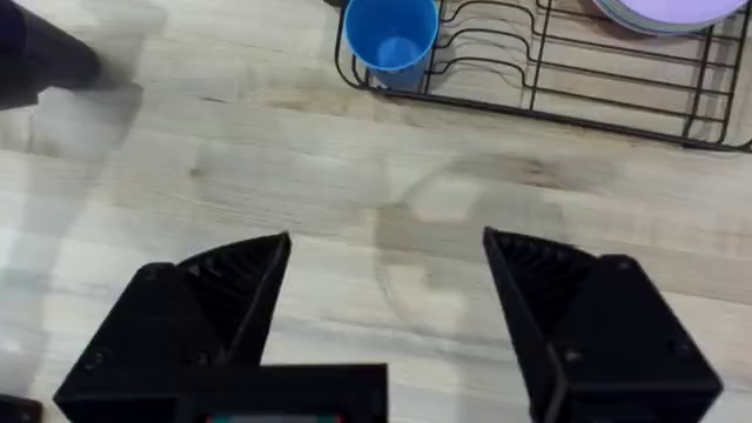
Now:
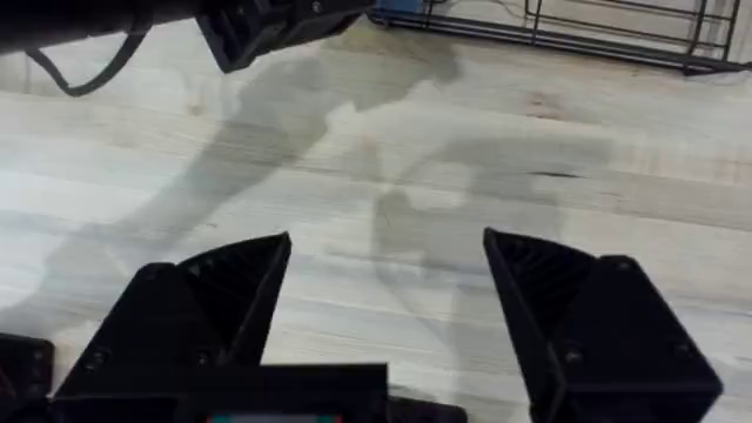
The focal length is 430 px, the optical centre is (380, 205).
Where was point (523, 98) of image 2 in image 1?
[521, 166]
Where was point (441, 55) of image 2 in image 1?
[437, 123]
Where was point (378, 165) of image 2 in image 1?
[375, 230]
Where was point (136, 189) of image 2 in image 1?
[133, 249]
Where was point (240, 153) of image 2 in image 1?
[237, 215]
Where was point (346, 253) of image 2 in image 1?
[341, 318]
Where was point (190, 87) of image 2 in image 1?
[190, 150]
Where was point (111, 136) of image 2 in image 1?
[109, 196]
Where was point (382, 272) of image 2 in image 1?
[377, 338]
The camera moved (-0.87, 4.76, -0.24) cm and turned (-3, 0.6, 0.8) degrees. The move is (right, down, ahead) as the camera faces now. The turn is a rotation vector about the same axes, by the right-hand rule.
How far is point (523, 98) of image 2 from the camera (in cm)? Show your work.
Match in image 1: (521, 166)
Lens distortion: small
Without the rotation = (521, 166) rotated by (3, -0.6, -0.8) degrees = (516, 141)
Parallax in y = 141 - 98 = 43 px
Pixels from centre = 141 - 205 = -64 px
Depth = (focal length · move down - pixels from centre · move ahead) / parallax = (430 · 4.76 - (-64) · (-0.24)) / 43 = (2046.8 - 15.36) / 43 = 2031.44 / 43 = 47.2 cm
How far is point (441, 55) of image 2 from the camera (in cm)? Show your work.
Match in image 1: (437, 123)
Lens distortion: small
Without the rotation = (437, 123) rotated by (3, -0.6, -0.8) degrees = (432, 99)
Parallax in y = 99 - 55 = 44 px
Pixels from centre = 99 - 205 = -106 px
Depth = (focal length · move down - pixels from centre · move ahead) / parallax = (430 · 4.76 - (-106) · (-0.24)) / 44 = (2046.8 - 25.44) / 44 = 2021.36 / 44 = 45.9 cm
